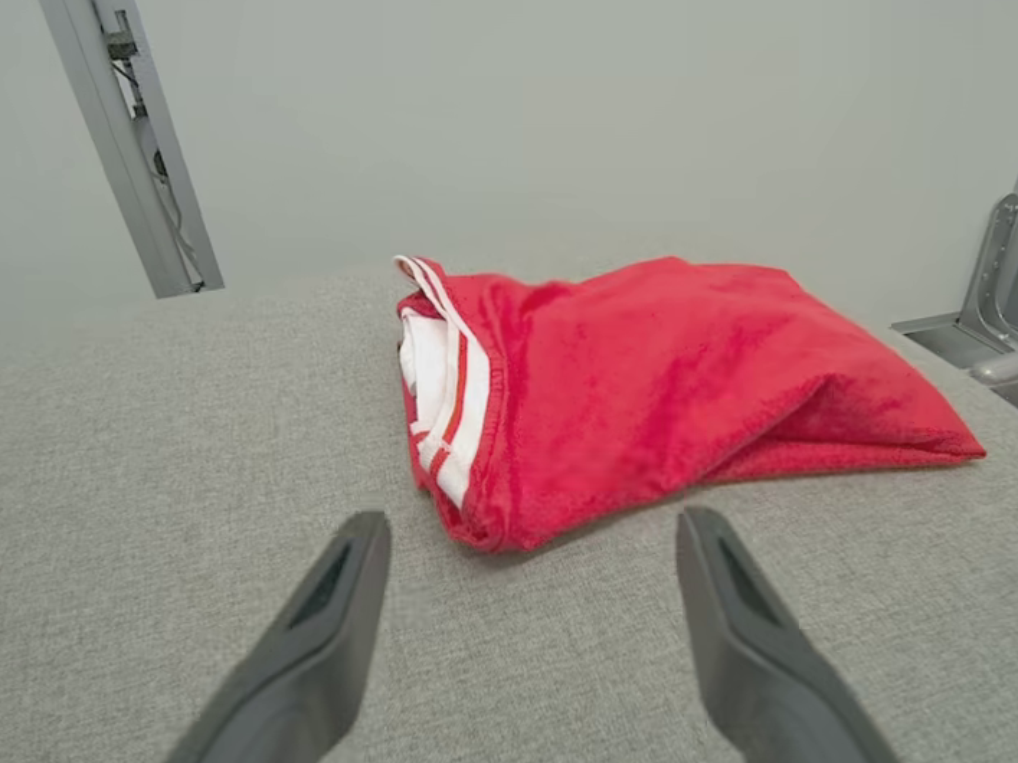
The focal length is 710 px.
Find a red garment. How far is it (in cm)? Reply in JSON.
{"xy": [641, 383], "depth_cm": 26.3}
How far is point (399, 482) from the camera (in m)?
0.260
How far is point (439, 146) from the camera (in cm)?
72.3
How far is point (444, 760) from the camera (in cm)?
18.1
